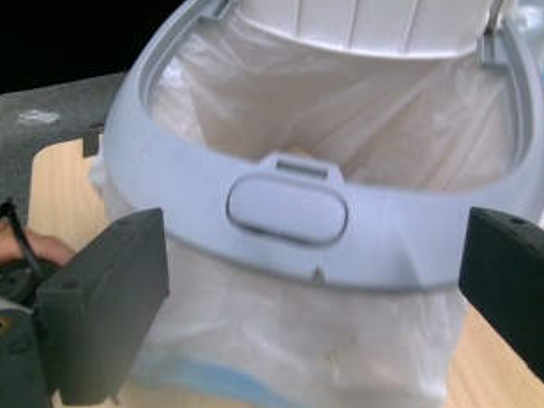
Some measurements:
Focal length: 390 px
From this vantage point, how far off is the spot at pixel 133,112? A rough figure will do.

~160 mm

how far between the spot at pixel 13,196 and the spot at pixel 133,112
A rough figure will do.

~1379 mm

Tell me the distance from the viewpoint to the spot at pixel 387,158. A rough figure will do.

~319 mm

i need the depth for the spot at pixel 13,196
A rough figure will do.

~1283 mm

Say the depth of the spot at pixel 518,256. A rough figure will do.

~77 mm

